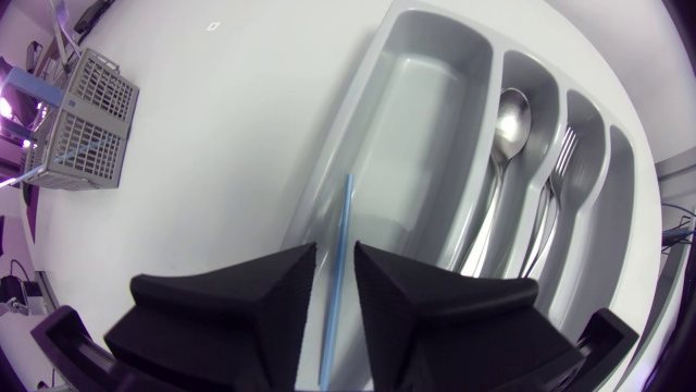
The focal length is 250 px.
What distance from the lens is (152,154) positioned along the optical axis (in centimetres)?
21.9

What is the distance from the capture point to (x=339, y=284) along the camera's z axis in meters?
0.168

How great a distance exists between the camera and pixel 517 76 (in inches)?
5.87

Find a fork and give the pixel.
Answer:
(552,179)

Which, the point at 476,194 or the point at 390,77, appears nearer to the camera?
the point at 476,194

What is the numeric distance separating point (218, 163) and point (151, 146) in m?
0.108

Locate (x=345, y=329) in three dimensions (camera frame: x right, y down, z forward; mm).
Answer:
(5, 110, 163)

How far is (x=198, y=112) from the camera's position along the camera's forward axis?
219 millimetres

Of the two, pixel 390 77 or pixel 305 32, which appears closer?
pixel 390 77

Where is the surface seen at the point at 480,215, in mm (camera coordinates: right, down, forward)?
(108, 24, 165)

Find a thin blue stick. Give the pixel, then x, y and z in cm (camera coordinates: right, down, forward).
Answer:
[344,224], at (0.4, 3.0, 17.6)

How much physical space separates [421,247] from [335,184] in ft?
0.236

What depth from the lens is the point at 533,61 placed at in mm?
131

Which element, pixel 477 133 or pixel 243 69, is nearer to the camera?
pixel 477 133

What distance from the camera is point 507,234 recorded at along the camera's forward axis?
15.1 cm

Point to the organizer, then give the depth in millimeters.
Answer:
[436,130], 185 millimeters

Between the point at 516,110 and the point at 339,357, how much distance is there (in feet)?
0.792

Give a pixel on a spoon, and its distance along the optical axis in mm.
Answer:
(502, 142), 161 mm

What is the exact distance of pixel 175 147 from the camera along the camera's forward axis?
21.5 cm

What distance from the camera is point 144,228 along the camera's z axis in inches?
8.02

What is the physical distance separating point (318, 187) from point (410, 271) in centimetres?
8.1
